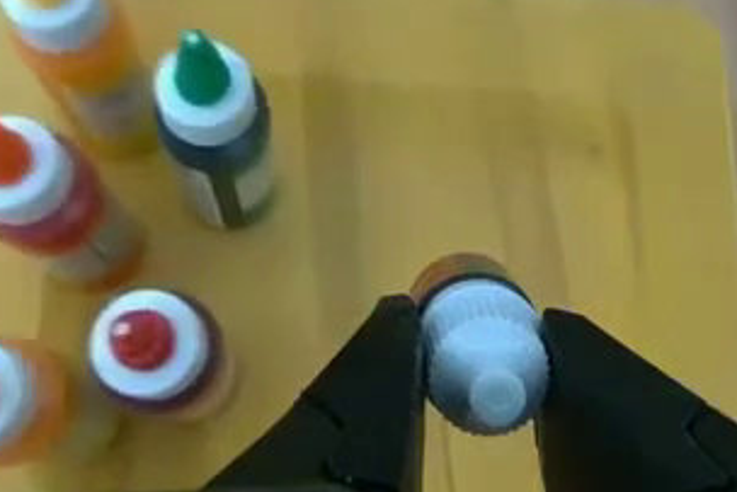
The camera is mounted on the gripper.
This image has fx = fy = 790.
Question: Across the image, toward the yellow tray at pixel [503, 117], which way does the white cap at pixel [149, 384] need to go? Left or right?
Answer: Right

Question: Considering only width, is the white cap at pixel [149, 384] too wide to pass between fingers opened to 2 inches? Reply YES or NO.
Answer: NO

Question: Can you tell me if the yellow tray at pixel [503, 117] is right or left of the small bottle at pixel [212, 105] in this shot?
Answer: Right

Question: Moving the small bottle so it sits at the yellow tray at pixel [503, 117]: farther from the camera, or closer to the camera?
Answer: Farther

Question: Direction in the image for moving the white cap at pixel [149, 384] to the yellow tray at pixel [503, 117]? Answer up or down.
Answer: Up

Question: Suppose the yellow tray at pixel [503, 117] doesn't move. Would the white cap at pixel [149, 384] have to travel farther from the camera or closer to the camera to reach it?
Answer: Farther

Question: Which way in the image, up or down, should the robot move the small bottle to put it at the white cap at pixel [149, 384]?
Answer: Down

